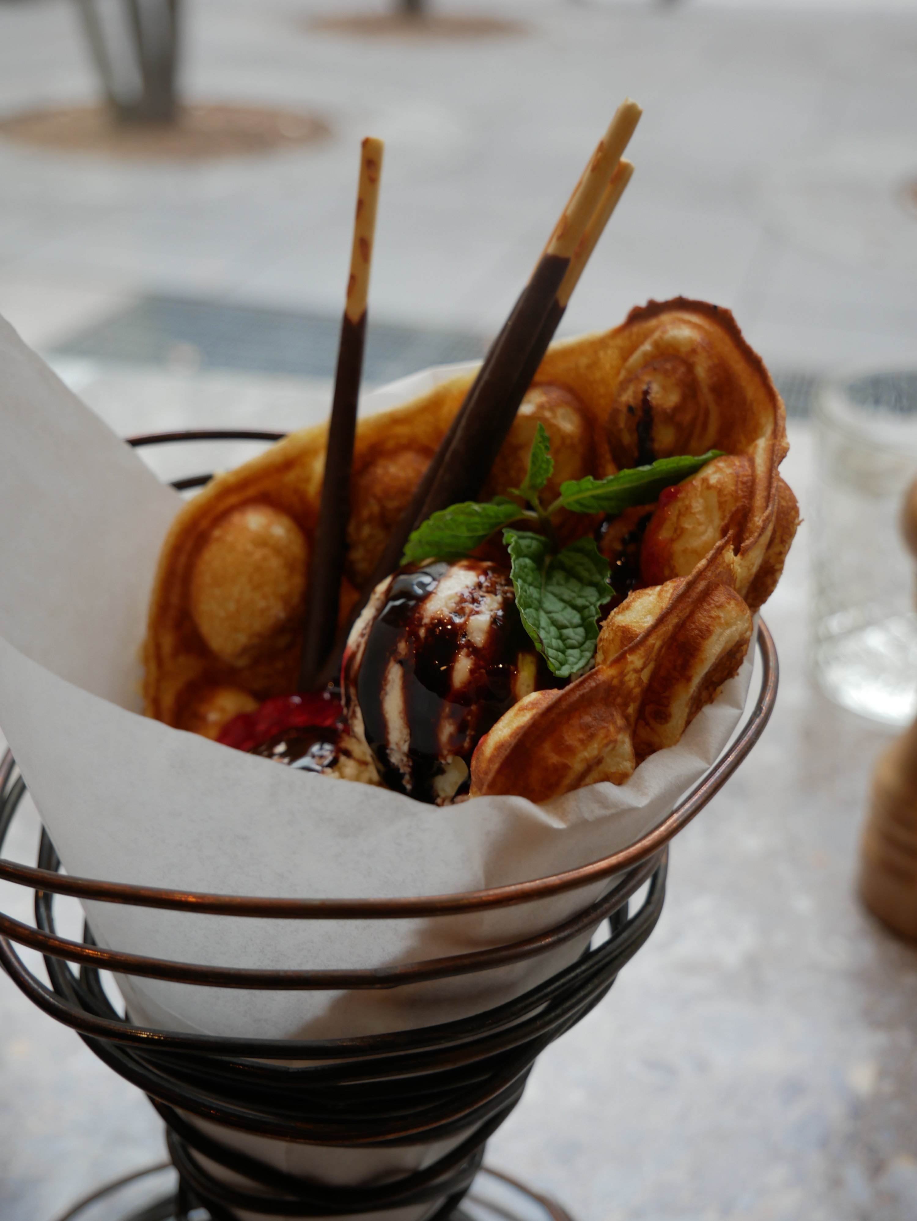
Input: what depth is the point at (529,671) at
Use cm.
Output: 33.5
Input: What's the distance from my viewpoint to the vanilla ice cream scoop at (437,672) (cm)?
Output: 32.9
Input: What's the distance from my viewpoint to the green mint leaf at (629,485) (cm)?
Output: 34.7
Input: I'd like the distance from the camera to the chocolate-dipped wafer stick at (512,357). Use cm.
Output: 36.0
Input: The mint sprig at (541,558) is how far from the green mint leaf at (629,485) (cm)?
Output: 2.3
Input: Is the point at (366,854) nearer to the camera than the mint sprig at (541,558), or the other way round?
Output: point at (366,854)
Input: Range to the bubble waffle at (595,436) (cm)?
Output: 39.0
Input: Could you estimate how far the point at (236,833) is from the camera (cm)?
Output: 29.9
